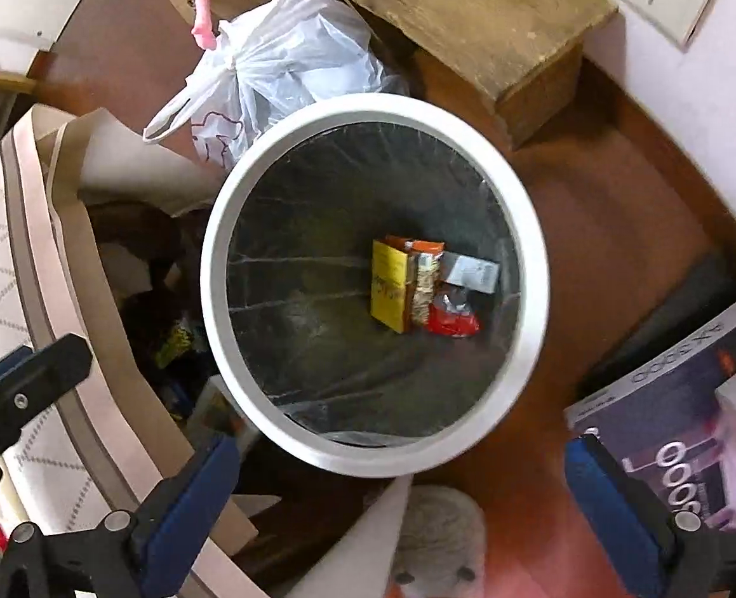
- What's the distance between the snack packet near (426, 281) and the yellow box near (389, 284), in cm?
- ~4.3 cm
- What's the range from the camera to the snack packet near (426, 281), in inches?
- ~16.7 in
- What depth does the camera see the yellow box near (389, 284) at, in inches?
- ~17.4 in
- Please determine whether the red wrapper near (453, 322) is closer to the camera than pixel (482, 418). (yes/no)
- no
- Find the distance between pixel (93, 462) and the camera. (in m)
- ~0.219 m
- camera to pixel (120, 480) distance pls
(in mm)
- ~224 mm
